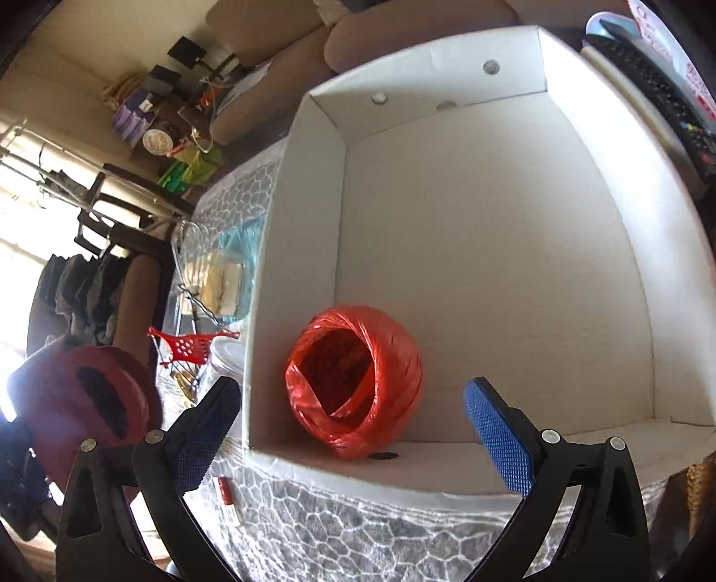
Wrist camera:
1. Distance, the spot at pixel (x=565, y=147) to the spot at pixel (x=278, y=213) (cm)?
31.3
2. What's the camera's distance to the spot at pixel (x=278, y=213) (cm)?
23.2
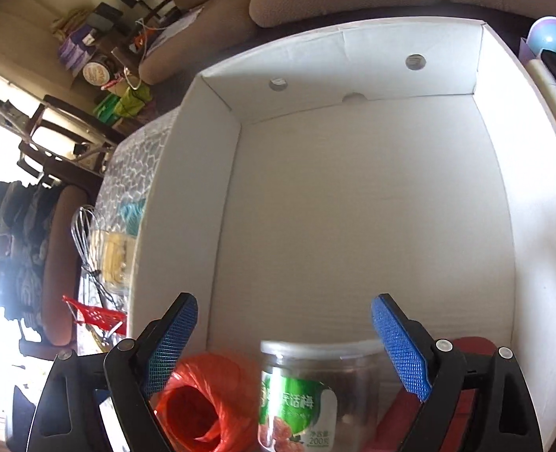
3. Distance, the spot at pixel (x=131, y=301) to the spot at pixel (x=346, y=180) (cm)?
22.9
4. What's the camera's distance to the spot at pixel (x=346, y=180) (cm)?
22.9
